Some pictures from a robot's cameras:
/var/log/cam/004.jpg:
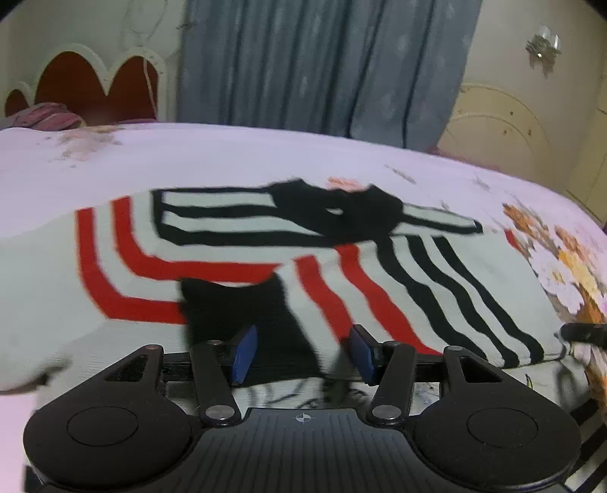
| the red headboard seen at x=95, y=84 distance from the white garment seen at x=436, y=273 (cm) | 183.4 |
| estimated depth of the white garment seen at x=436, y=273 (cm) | 23.0 |
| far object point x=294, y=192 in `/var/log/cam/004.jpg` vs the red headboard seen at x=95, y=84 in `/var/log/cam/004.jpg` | red headboard seen at x=95, y=84 in `/var/log/cam/004.jpg` |
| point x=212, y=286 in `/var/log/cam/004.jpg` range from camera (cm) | 18.2 |
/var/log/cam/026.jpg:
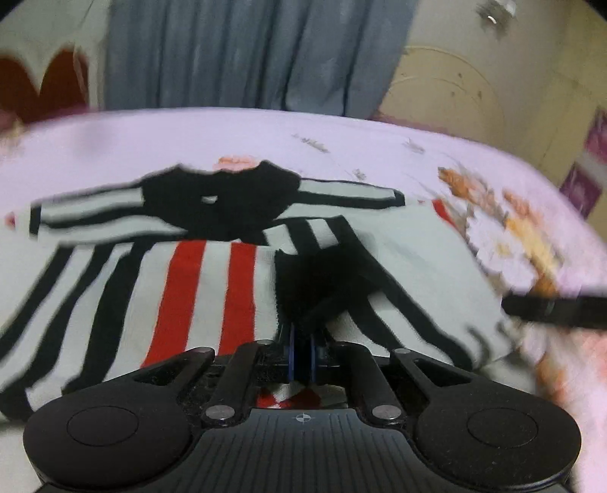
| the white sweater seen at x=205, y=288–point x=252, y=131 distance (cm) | 27.9 |
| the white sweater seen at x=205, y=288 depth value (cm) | 16.6 |
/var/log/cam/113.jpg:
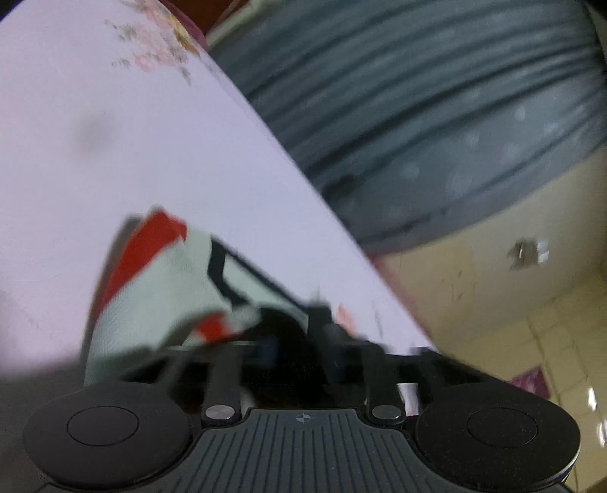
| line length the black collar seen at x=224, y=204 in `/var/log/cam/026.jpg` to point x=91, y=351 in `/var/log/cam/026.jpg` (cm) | 15.4 |
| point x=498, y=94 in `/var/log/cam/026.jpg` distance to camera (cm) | 159.3 |
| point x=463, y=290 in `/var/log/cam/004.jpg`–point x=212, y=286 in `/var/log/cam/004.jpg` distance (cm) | 20.0 |
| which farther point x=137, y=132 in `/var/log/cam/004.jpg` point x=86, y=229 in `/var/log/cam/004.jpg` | point x=137, y=132 in `/var/log/cam/004.jpg` |
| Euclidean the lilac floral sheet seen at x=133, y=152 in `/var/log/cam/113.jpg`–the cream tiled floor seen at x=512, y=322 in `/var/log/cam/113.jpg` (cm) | 329.8 |
